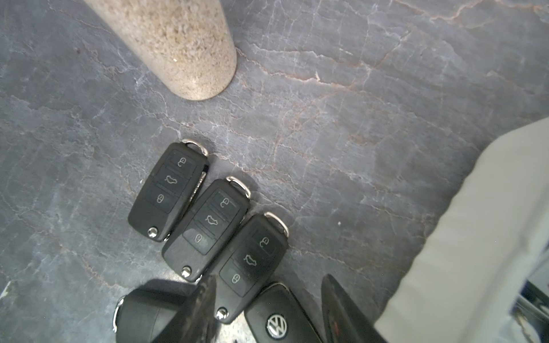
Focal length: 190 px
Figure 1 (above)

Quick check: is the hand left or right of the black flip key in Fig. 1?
right
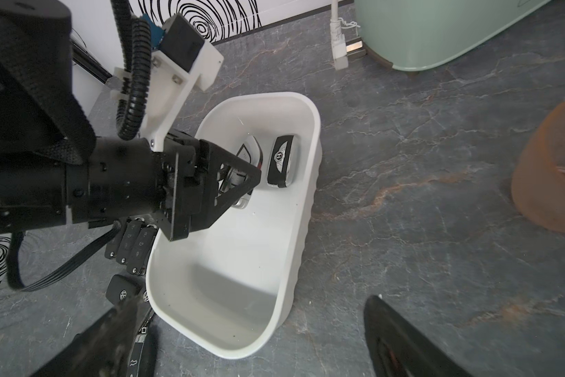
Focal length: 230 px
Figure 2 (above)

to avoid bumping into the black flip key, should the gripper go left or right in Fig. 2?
right
